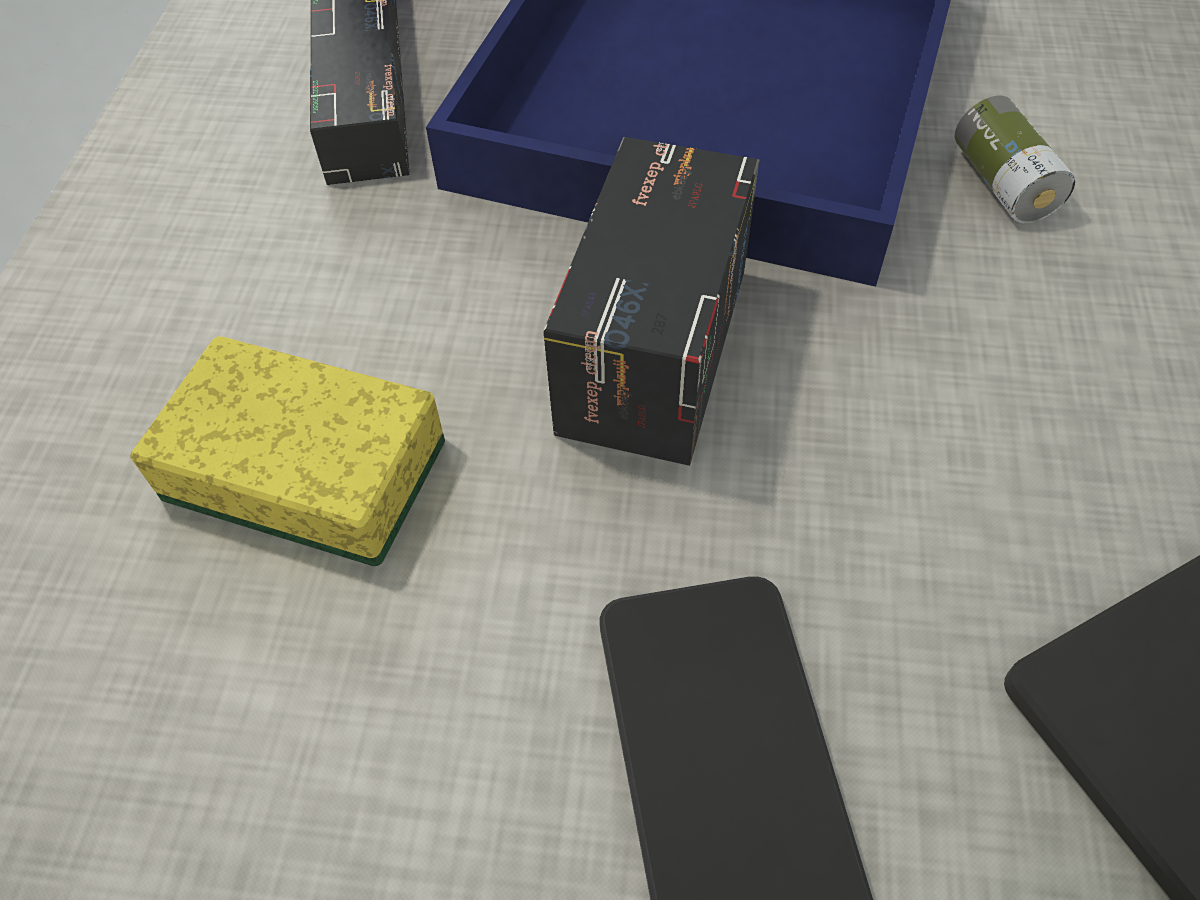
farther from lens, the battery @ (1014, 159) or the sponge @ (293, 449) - The battery
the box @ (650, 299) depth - 0.40m
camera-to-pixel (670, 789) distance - 0.35m
